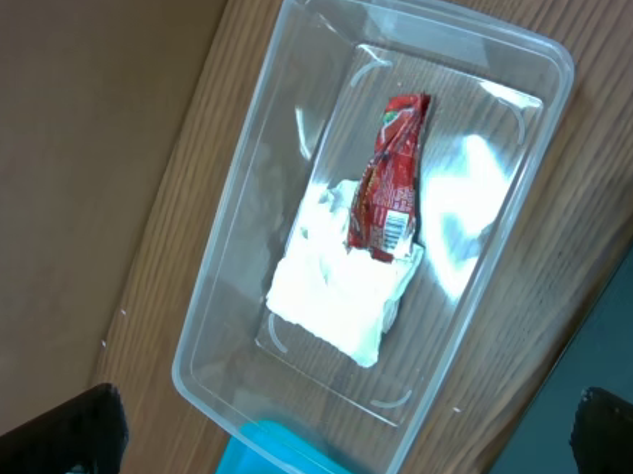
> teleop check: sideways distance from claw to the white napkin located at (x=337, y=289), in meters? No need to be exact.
0.01 m left
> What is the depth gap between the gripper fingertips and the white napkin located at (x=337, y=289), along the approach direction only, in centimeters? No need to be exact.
around 28 cm
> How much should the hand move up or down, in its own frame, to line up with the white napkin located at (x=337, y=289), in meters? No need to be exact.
0.14 m down
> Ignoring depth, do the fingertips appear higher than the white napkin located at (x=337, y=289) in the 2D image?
no
